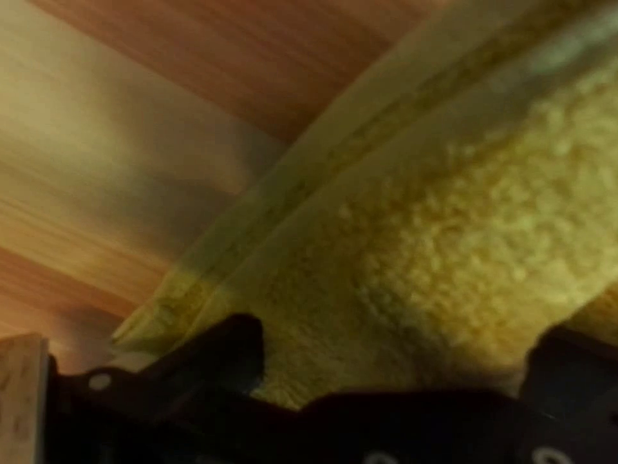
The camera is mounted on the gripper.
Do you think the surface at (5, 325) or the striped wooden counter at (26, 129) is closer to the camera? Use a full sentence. Of the surface at (5, 325) and the striped wooden counter at (26, 129), nearest the camera position is the striped wooden counter at (26, 129).
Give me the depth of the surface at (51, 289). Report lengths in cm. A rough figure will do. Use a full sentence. The camera is separated from the surface at (51, 289) by 12cm.
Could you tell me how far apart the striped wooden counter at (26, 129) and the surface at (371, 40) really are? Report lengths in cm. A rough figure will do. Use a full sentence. The vector from the striped wooden counter at (26, 129) to the surface at (371, 40) has a length of 8cm.
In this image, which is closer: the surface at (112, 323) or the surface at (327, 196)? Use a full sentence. Measured from the camera, the closer of the surface at (112, 323) and the surface at (327, 196) is the surface at (327, 196).
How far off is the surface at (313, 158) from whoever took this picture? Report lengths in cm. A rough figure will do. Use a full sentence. From the viewpoint of this photo, the surface at (313, 158) is 11cm away.
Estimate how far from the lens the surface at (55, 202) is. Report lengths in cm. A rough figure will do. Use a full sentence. In camera coordinates, the surface at (55, 202) has a depth of 11cm.
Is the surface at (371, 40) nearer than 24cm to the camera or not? Yep
